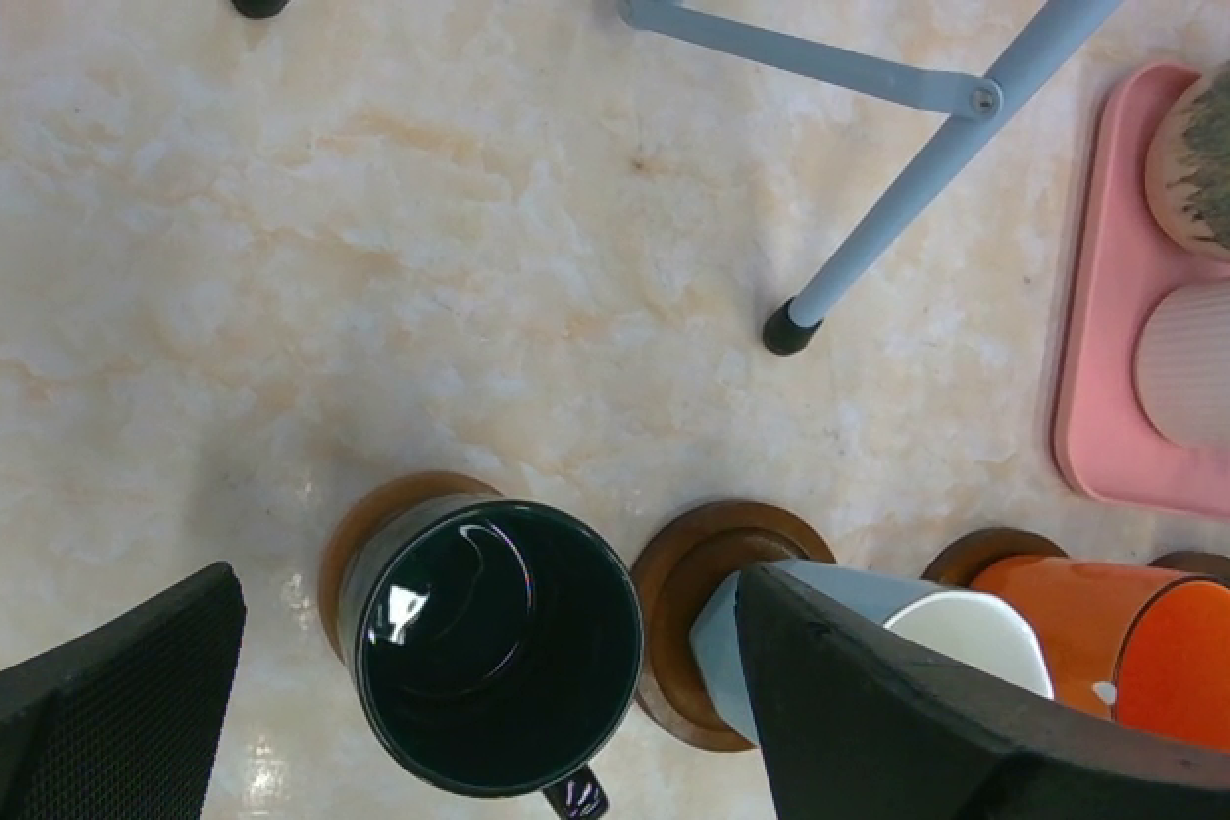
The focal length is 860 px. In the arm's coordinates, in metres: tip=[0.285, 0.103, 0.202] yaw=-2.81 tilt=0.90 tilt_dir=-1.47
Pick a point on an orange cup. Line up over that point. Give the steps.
Orange cup: at (1135, 613)
Where the gripper would land: (390, 541)
Gap right in the picture ~ 0.285 m
Gap up in the picture ~ -0.033 m
Picture right, in the arm's axes = (cos(yaw), sin(yaw)) = (cos(-2.81), sin(-2.81)) = (-0.946, -0.326)
Picture up, in the arm's axes = (-sin(yaw), cos(yaw)) = (0.326, -0.946)
Move = gap right * picture right + gap up * picture up = 0.285 * (-0.946, -0.326) + (-0.033) * (0.326, -0.946) = (-0.280, -0.062) m
Goal = tip + move = (0.285, 0.103) + (-0.280, -0.062) = (0.005, 0.041) m
Distance to move = sqrt((-0.280)**2 + (-0.062)**2) = 0.287 m
Lined up to begin with (within 0.02 m)? 0.287 >= 0.02, so no
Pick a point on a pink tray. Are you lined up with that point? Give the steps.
Pink tray: at (1124, 466)
Where the gripper would land: (390, 541)
Gap right in the picture ~ 0.397 m
Gap up in the picture ~ 0.024 m
Picture right, in the arm's axes = (cos(yaw), sin(yaw)) = (cos(-2.81), sin(-2.81)) = (-0.946, -0.326)
Picture up, in the arm's axes = (-sin(yaw), cos(yaw)) = (0.326, -0.946)
Move = gap right * picture right + gap up * picture up = 0.397 * (-0.946, -0.326) + 0.024 * (0.326, -0.946) = (-0.368, -0.152) m
Goal = tip + move = (0.285, 0.103) + (-0.368, -0.152) = (-0.083, -0.049) m
Distance to move = sqrt((-0.368)**2 + (-0.152)**2) = 0.398 m
Lined up (within 0.02 m)? 0.398 >= 0.02, so no
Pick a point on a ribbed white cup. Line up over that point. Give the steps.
Ribbed white cup: at (1223, 375)
Where the gripper would land: (390, 541)
Gap right in the picture ~ 0.404 m
Gap up in the picture ~ 0.066 m
Picture right, in the arm's axes = (cos(yaw), sin(yaw)) = (cos(-2.81), sin(-2.81)) = (-0.946, -0.326)
Picture up, in the arm's axes = (-sin(yaw), cos(yaw)) = (0.326, -0.946)
Move = gap right * picture right + gap up * picture up = 0.404 * (-0.946, -0.326) + 0.066 * (0.326, -0.946) = (-0.361, -0.194) m
Goal = tip + move = (0.285, 0.103) + (-0.361, -0.194) = (-0.076, -0.091) m
Distance to move = sqrt((-0.361)**2 + (-0.194)**2) = 0.410 m
Lined up to begin with (within 0.02 m)? 0.410 >= 0.02, so no
